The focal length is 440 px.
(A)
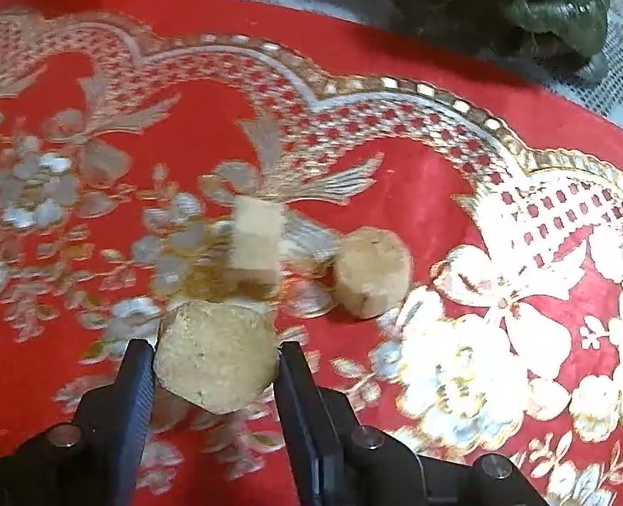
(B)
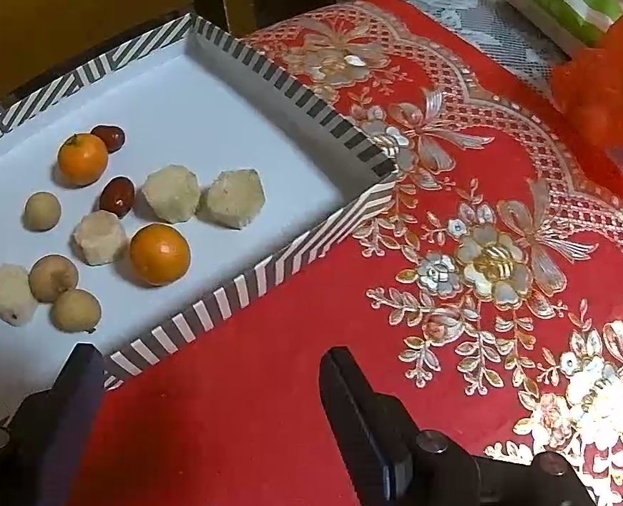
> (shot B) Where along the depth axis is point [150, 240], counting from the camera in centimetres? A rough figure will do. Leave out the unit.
21
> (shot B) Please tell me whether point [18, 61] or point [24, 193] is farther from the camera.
point [18, 61]
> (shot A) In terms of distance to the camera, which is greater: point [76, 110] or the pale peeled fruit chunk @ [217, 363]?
point [76, 110]
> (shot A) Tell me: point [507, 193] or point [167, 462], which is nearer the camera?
point [167, 462]
